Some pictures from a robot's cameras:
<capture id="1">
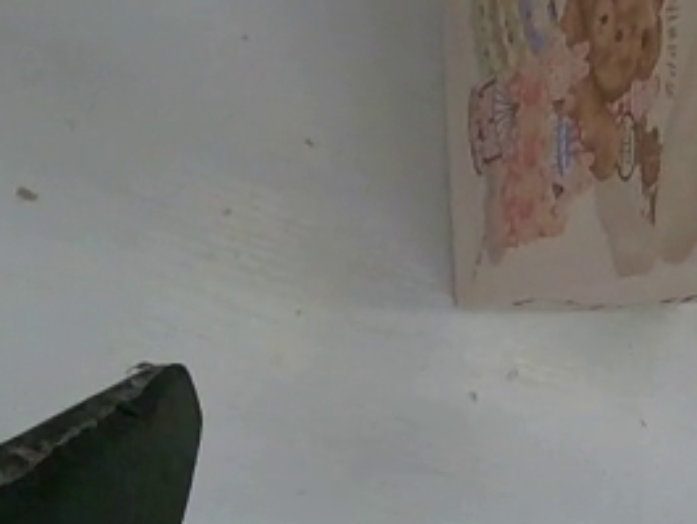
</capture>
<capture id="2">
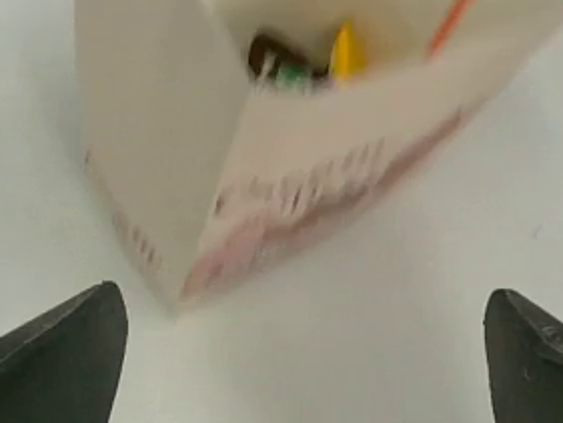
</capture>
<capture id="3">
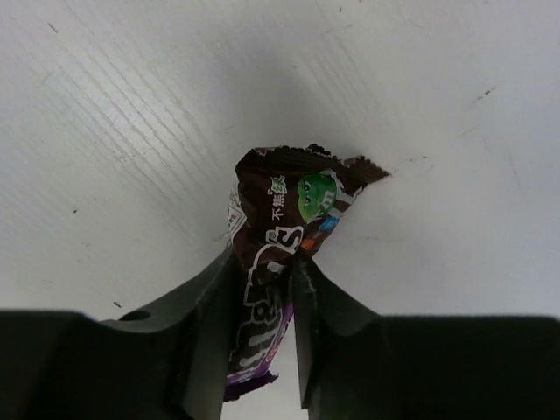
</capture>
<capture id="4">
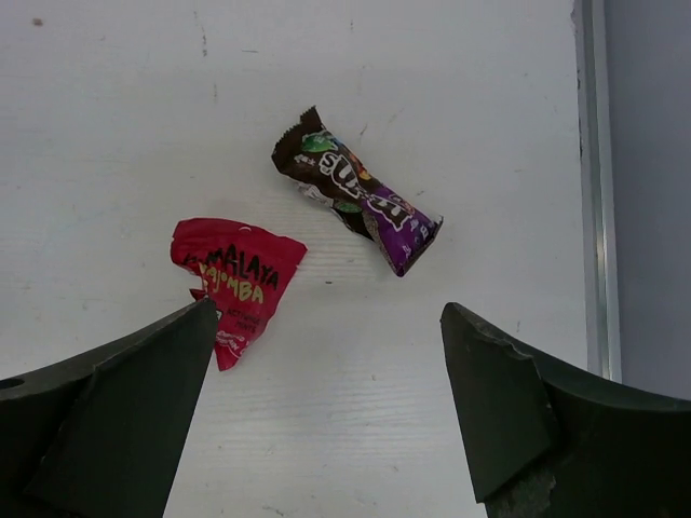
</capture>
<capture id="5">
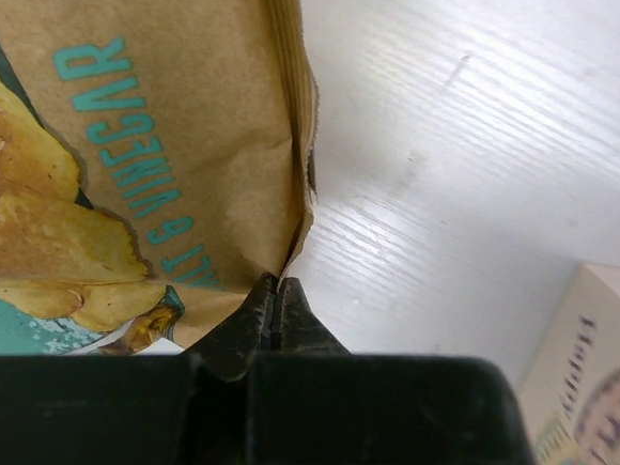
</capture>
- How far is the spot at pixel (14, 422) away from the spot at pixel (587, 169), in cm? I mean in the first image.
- around 21.9 cm
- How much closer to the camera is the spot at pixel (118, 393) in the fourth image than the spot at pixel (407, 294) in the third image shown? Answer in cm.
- 8.9 cm
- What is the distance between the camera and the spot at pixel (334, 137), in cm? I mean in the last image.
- around 17.0 cm
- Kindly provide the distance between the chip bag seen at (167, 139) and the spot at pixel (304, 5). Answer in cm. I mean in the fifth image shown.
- around 6.9 cm
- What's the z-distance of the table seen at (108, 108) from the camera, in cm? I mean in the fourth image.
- around 28.7 cm
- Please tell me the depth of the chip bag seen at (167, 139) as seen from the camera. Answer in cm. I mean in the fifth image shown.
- around 15.3 cm
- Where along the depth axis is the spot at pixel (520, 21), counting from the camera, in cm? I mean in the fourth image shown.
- around 31.4 cm
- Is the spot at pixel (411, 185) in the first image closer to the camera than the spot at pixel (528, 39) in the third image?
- no
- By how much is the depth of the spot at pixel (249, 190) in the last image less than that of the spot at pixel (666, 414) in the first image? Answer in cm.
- 28.8 cm
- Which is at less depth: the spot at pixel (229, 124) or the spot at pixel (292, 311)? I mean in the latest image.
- the spot at pixel (292, 311)
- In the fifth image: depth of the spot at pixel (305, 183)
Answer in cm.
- around 15.9 cm
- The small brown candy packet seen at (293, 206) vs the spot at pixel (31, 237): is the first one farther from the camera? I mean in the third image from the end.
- no
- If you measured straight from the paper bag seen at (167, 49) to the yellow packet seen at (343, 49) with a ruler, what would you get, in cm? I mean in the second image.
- around 24.0 cm
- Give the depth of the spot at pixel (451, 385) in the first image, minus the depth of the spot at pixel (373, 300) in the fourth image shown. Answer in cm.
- 12.3 cm
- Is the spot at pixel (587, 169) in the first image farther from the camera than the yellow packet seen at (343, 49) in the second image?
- no
